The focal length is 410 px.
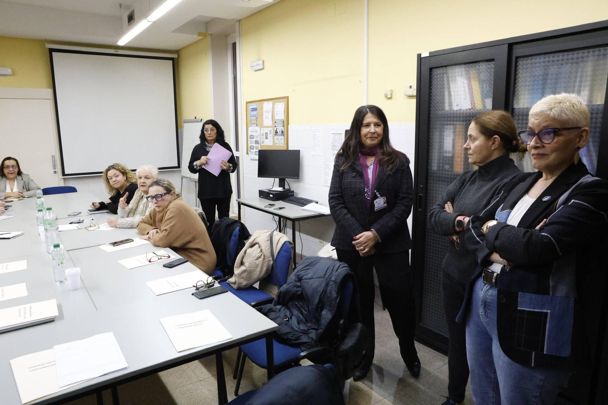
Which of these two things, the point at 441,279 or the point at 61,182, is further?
the point at 61,182

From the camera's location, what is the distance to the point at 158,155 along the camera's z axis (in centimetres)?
754

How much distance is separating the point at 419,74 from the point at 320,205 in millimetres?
1767

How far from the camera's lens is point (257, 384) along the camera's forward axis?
95.7 inches

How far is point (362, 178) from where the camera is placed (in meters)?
2.33

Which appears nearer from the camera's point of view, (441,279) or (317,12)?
(441,279)

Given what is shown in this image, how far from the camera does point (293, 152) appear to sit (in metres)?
4.56

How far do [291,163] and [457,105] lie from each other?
7.73ft

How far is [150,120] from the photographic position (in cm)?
739

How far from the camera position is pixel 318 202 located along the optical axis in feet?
14.3

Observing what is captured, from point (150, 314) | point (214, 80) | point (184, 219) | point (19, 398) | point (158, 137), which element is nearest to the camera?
point (19, 398)

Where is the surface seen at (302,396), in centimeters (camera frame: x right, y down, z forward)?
(0, 49, 103)

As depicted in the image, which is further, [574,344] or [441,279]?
[441,279]

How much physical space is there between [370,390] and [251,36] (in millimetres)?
4456

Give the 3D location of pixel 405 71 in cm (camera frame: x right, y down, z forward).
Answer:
(80, -103, 323)

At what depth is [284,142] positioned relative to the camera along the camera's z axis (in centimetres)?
486

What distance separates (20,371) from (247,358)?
61.5 inches

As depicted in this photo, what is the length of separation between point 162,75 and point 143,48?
0.53 metres

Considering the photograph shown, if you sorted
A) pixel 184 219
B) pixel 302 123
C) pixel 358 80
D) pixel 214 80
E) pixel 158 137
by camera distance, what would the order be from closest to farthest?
1. pixel 184 219
2. pixel 358 80
3. pixel 302 123
4. pixel 214 80
5. pixel 158 137

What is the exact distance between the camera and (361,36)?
3.62 metres

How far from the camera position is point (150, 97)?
7.32 m

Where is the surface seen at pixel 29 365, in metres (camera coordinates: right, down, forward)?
(-0.94, 0.56, 1.40)

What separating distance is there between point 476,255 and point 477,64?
1320 millimetres
